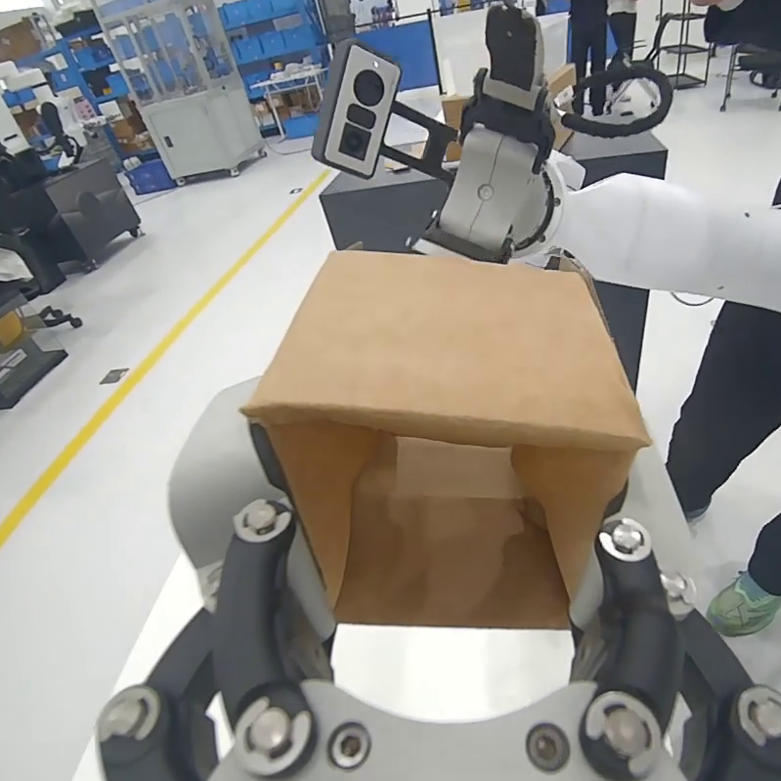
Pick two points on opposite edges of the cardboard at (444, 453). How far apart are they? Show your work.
Physical span ≈ 10.8 cm
Opposite edges: (431, 625), (459, 259)
Span in pixels = sqrt((459 - 431)^2 + (625 - 259)^2) = 367 px
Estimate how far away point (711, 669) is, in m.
0.076
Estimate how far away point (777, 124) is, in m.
3.593
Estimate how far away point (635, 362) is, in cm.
123.6
